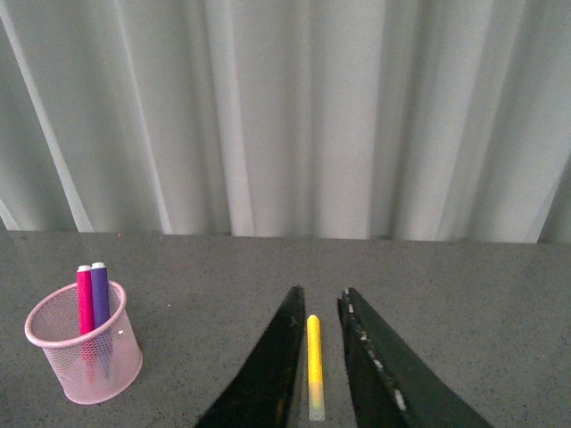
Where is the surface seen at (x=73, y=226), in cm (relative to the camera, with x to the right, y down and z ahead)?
(-42.3, 1.7, 70.4)

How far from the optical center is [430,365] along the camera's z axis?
1.306 feet

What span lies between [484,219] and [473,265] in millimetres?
129

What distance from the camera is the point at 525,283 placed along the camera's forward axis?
0.518 m

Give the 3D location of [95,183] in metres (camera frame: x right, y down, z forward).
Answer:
(-0.338, -0.063, 0.628)

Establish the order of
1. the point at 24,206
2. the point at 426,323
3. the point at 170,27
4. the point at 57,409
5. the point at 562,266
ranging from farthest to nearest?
the point at 24,206 → the point at 562,266 → the point at 170,27 → the point at 426,323 → the point at 57,409

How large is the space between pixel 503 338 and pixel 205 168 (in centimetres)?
51.0

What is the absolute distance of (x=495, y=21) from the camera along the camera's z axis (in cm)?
46.2

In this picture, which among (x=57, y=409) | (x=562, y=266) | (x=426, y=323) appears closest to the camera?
(x=57, y=409)

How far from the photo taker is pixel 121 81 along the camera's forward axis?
0.557 meters

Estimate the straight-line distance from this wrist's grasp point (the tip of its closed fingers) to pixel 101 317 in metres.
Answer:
0.327

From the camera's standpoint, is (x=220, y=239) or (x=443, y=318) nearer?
(x=443, y=318)

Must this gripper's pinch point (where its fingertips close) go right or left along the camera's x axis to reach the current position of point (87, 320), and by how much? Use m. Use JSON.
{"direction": "left", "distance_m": 0.203}

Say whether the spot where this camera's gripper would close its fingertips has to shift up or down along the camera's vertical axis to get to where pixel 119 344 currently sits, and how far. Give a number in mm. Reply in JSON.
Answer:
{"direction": "down", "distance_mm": 103}

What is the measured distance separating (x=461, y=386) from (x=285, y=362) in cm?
38.9

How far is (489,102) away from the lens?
0.532m

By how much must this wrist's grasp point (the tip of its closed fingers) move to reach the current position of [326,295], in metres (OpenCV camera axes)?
(0.049, 0.087, 0.404)

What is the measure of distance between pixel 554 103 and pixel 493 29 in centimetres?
14.9

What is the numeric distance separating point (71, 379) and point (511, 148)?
669 mm

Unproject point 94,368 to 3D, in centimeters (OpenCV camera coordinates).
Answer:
(-18.3, 14.4, 33.6)

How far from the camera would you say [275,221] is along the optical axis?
2.131ft

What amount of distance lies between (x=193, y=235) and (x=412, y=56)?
0.465m

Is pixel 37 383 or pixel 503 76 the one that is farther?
pixel 503 76

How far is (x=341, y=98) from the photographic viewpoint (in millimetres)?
527

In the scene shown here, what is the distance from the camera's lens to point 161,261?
58.3 centimetres

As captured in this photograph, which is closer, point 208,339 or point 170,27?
point 208,339

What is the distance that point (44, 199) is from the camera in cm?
67.0
